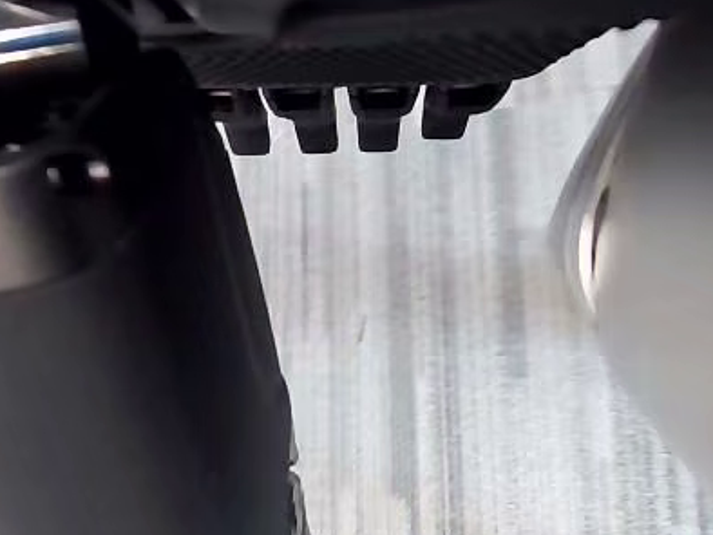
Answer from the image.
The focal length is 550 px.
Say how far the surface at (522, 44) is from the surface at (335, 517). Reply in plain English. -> Taking depth into account, the surface at (522, 44) and the surface at (335, 517) are 68.7 cm apart.
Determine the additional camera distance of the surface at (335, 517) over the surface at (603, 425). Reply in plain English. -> Behind the surface at (603, 425), at a greater camera distance, sits the surface at (335, 517), by 9.8 cm.
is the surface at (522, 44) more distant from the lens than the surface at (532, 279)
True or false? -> False.
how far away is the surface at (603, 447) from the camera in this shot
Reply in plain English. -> The surface at (603, 447) appears at a camera distance of 57.2 cm.
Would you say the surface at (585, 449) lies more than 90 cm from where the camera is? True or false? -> False.
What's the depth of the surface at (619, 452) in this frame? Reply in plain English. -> The camera is separated from the surface at (619, 452) by 56.7 cm.
